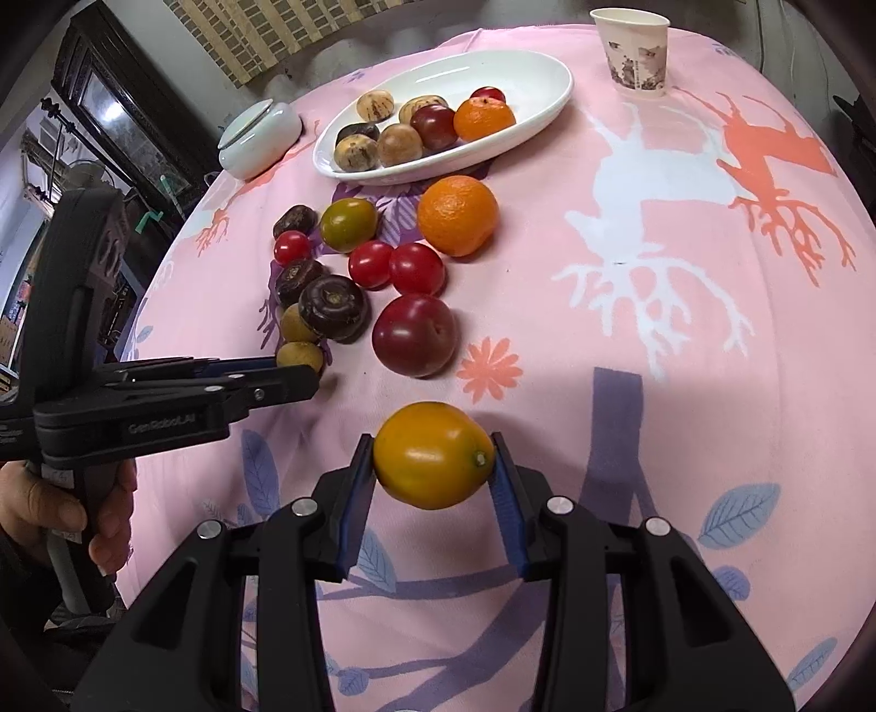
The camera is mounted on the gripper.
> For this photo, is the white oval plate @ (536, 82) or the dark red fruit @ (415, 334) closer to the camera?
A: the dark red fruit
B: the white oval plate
A
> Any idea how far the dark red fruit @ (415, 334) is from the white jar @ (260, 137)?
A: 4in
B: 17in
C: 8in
B
